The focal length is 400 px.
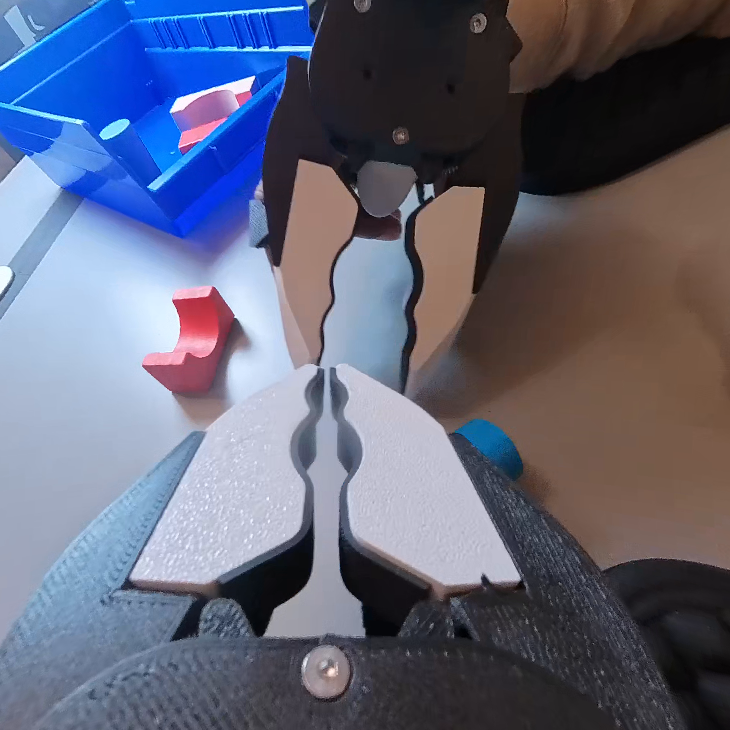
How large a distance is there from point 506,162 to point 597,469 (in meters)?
0.129

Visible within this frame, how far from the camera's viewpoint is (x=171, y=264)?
0.326 meters

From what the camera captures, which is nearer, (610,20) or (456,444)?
(456,444)

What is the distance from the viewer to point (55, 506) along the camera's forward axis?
0.213 metres

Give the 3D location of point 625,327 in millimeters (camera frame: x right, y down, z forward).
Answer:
(125, -17, 212)

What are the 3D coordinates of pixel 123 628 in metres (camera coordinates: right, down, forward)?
(-0.035, 0.038, 0.051)

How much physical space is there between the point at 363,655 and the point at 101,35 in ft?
2.135

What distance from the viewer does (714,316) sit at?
0.207 m

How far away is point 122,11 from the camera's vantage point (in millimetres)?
466

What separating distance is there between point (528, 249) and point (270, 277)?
6.65 inches

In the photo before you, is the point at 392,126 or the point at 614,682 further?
the point at 392,126

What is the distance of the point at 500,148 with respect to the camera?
16.7 cm

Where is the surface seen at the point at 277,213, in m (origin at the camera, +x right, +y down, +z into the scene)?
(-0.037, -0.059, 0.162)

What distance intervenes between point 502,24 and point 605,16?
0.445 ft

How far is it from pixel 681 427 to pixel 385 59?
185mm

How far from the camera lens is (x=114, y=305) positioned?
311 millimetres

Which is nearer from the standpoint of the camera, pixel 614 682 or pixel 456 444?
pixel 614 682

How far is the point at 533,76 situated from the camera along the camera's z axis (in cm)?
25.3

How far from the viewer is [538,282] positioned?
239 millimetres

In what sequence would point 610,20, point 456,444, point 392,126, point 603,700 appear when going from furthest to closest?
point 610,20, point 392,126, point 456,444, point 603,700

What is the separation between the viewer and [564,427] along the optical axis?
18.9 cm

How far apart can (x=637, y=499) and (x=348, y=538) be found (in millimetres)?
148

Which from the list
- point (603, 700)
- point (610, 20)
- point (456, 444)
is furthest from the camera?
point (610, 20)
